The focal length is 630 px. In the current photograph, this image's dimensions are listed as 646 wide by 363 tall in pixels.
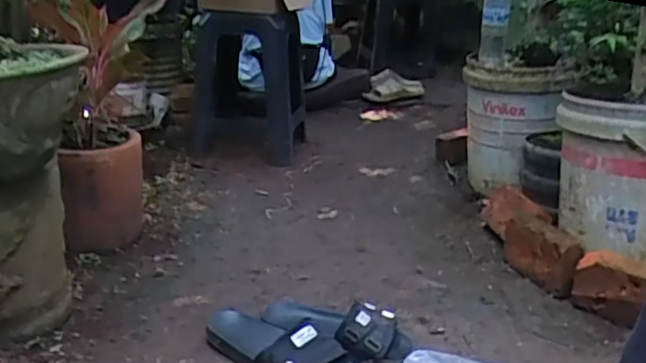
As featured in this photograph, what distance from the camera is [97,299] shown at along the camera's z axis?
1.12 meters

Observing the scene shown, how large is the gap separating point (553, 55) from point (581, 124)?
0.70 metres

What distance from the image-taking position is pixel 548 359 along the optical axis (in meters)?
1.03

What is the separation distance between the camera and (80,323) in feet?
3.43

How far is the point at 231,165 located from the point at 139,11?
3.136 ft

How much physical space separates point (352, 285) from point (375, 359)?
304 millimetres

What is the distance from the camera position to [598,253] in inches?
45.39

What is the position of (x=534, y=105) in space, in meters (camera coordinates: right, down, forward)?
(0.579, -0.208, 1.725)

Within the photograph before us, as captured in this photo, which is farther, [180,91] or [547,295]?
[180,91]

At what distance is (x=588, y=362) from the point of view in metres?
1.00

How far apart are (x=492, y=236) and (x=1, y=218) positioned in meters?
1.07

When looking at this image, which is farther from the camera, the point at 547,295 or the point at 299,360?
the point at 547,295

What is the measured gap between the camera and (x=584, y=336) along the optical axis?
108.2 cm

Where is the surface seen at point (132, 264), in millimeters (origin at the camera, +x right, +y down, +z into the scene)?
(-379, 165, 1249)

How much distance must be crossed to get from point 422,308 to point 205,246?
1.575 feet

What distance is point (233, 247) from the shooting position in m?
1.37

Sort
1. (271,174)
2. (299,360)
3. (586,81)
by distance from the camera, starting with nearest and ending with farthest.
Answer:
(299,360), (586,81), (271,174)

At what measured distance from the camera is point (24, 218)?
3.000ft

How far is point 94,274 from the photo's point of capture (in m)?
1.20

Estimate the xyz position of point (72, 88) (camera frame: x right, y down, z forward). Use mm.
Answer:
(-341, -126, 856)

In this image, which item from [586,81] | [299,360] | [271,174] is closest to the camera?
[299,360]

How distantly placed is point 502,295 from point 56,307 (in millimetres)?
818

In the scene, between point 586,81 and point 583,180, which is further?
point 586,81
